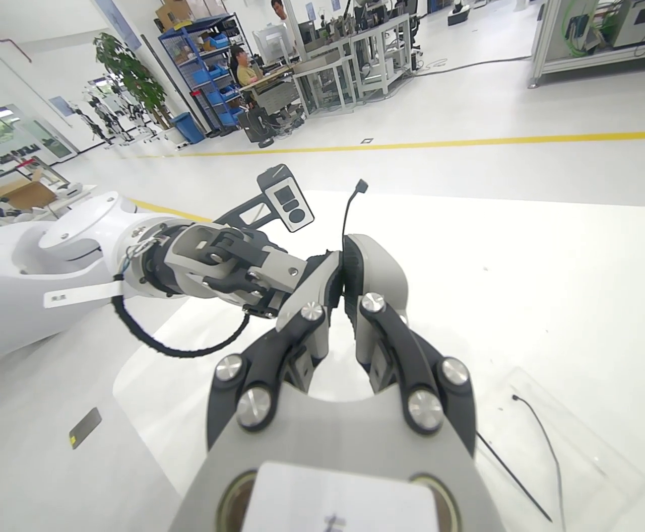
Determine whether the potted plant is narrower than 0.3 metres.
no

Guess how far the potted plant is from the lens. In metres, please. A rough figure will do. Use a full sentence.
The camera is separated from the potted plant by 3.8 metres.

